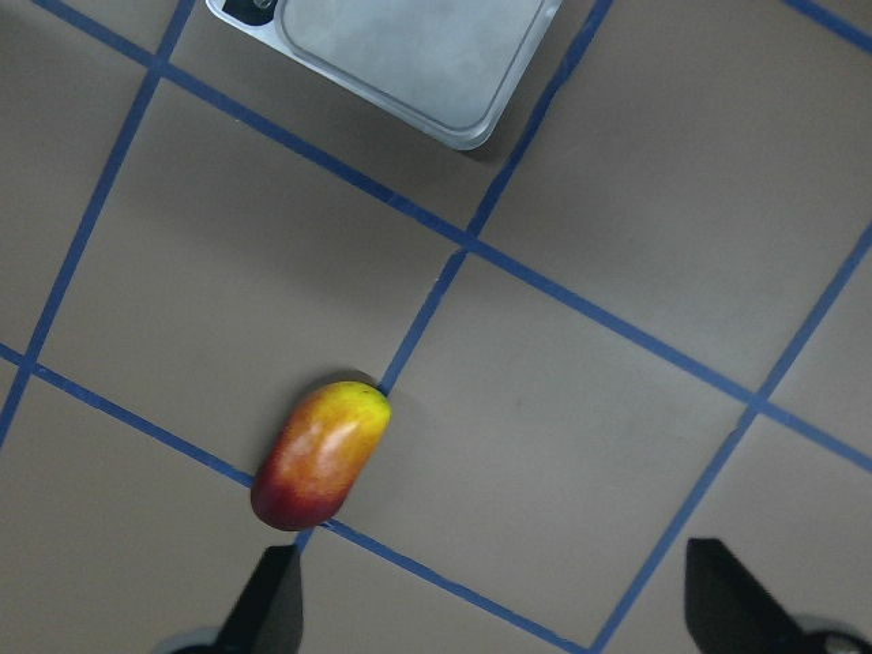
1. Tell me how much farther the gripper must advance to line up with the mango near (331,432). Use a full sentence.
For the fingertips to be even with the mango near (331,432), the arm must advance 247 mm.
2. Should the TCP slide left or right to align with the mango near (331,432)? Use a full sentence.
To reach the mango near (331,432), the hand has to go left.
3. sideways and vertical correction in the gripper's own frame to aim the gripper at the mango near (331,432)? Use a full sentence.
In the end effector's frame, pointing the fingers straight at the mango near (331,432) calls for a shift of 85 mm to the left and 38 mm down.
